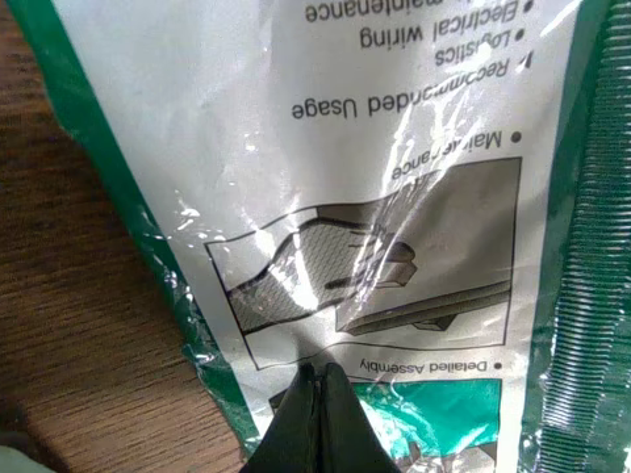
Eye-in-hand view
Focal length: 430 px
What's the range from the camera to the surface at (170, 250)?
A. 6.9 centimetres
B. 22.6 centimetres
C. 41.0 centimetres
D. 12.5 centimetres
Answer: A
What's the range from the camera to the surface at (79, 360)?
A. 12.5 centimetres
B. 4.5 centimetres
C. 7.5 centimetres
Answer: C
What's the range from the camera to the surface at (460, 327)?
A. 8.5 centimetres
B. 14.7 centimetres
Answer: A
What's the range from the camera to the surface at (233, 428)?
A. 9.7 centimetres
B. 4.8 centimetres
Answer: A
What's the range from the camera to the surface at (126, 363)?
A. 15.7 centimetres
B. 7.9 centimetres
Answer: B
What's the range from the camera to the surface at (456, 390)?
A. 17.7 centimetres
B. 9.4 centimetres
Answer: B
